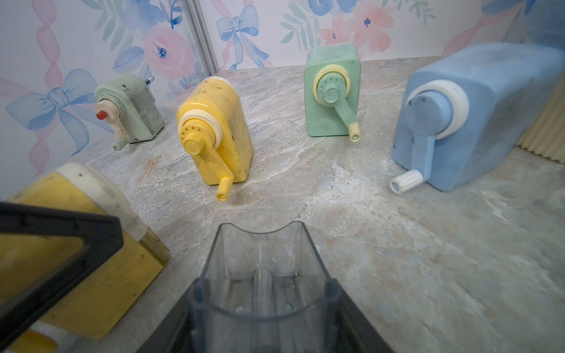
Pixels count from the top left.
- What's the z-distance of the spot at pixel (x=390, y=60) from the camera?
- 16.3 in.
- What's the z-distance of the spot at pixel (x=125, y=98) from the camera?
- 11.3 in.
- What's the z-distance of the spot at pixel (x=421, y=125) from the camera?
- 5.3 in.
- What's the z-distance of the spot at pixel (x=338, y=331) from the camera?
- 3.0 in.
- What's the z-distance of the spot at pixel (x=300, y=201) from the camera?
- 7.0 in.
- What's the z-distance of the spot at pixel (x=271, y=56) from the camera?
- 21.4 in.
